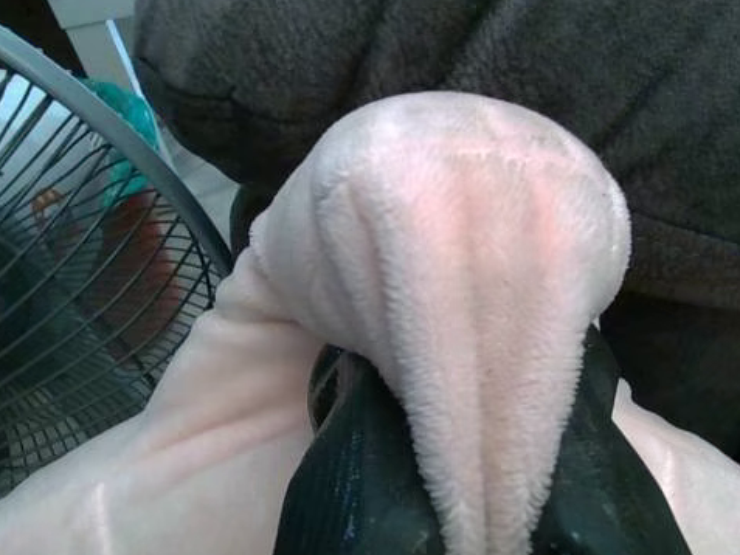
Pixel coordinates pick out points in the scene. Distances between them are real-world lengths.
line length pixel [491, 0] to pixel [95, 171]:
16 centimetres
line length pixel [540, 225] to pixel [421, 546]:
3 centimetres
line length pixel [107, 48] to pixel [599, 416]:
85 centimetres
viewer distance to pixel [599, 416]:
6 centimetres
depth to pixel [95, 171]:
23 centimetres
